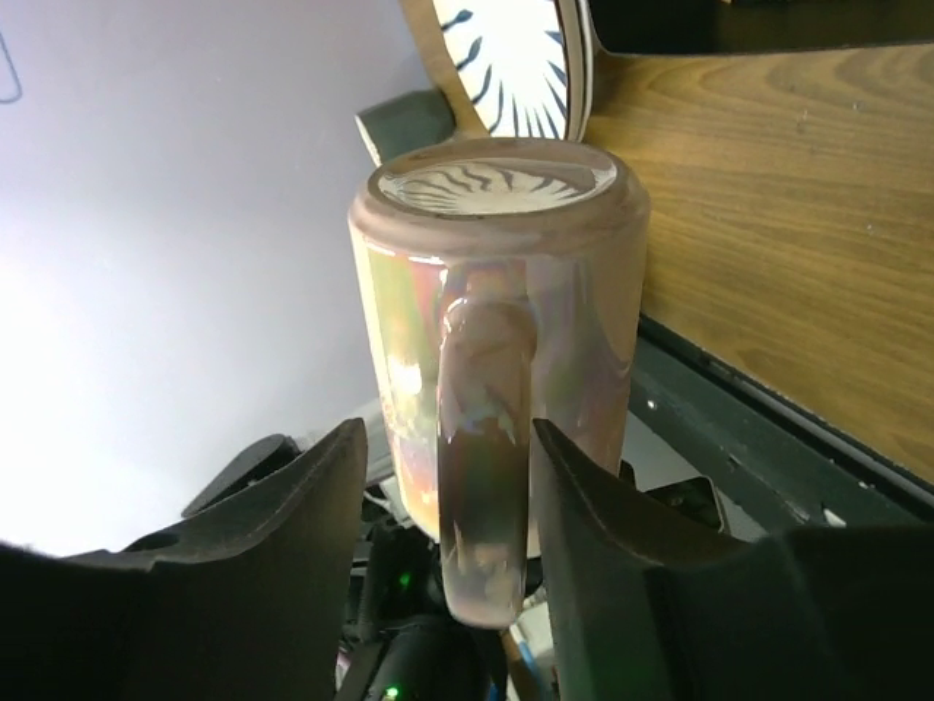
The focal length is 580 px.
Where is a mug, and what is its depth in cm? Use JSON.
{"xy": [501, 247], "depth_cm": 12.5}
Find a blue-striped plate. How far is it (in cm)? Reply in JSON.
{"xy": [504, 44], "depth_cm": 37.5}
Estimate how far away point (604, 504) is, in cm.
8.8
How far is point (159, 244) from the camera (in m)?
0.797
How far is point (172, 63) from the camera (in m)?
0.719
